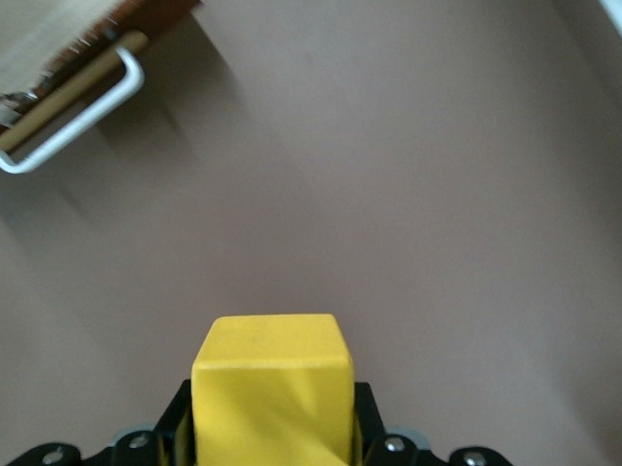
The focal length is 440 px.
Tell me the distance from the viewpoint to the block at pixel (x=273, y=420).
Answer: 132 millimeters
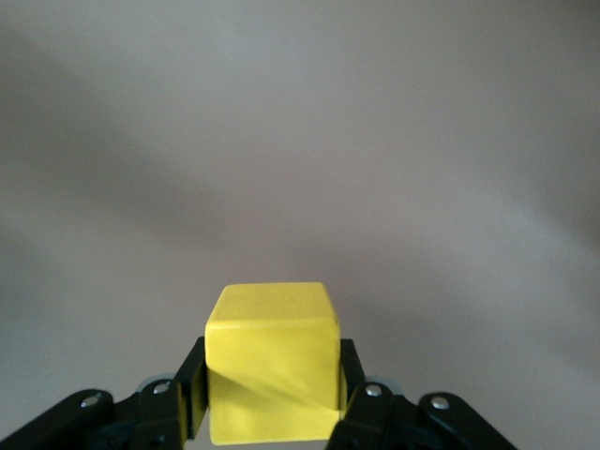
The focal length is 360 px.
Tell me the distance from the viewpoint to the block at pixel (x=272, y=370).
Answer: 134 millimeters
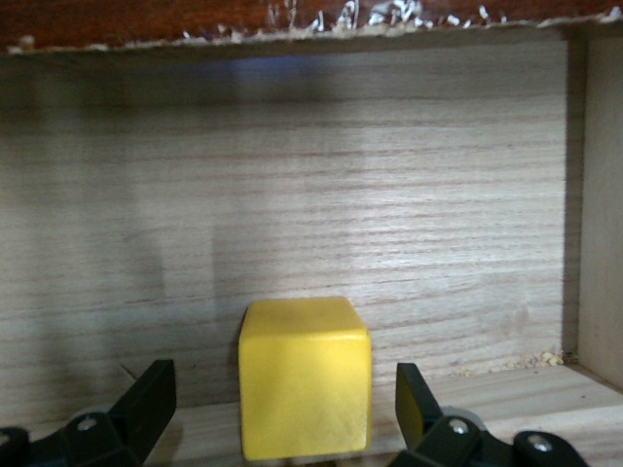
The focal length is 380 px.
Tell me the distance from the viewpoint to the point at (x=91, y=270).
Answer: 176 millimeters
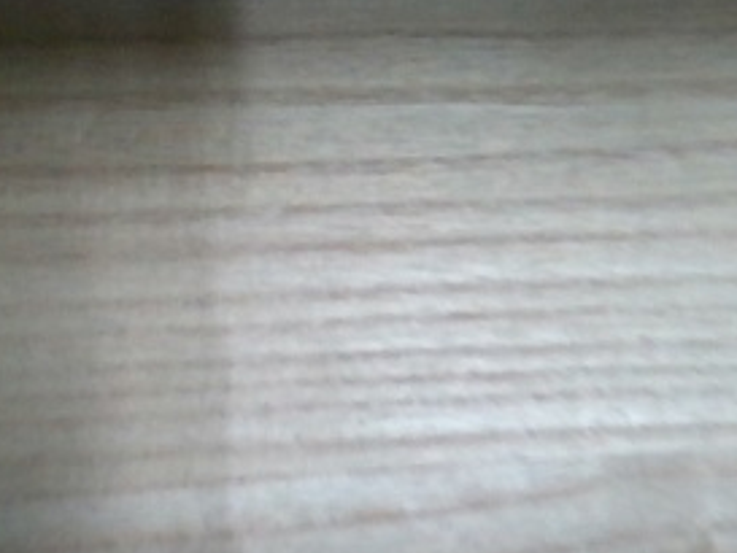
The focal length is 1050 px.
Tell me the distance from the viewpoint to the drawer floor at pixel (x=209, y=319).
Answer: 213 millimeters
